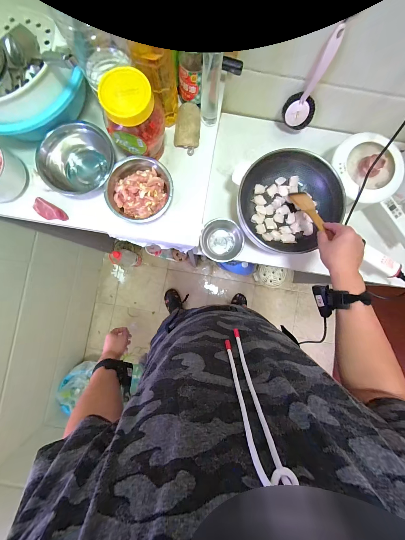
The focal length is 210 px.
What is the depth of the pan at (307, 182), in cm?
56.7
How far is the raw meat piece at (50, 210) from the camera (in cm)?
49.5
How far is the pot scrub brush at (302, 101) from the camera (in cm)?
51.6
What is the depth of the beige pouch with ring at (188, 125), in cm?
50.5
